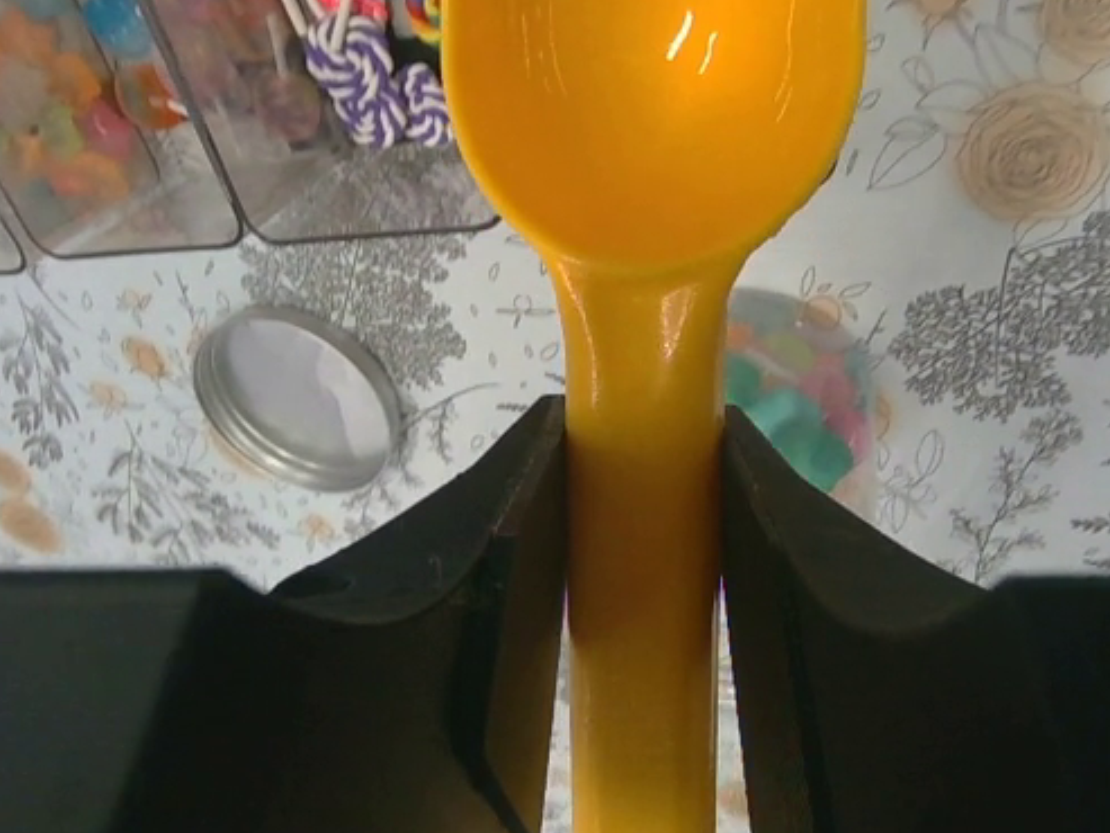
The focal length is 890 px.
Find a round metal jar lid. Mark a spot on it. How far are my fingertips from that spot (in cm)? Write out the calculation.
Where the fingertips would meet: pixel (638, 419), depth ≈ 14.9 cm
Round metal jar lid: pixel (293, 399), depth ≈ 36.1 cm
Forward = object depth - fingertip depth = 36.1 - 14.9 = 21.2 cm
Right of the fingertips ≈ -14.3 cm
Down from the fingertips ≈ 1.8 cm
Total distance = sqrt(forward^2 + right^2 + down^2) = sqrt(21.2^2 + (-14.3)^2 + 1.8^2) = 25.6 cm
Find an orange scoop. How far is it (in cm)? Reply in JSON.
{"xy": [654, 12], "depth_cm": 12.5}
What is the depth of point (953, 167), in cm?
24.9
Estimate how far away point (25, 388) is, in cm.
39.8
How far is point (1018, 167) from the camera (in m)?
0.245
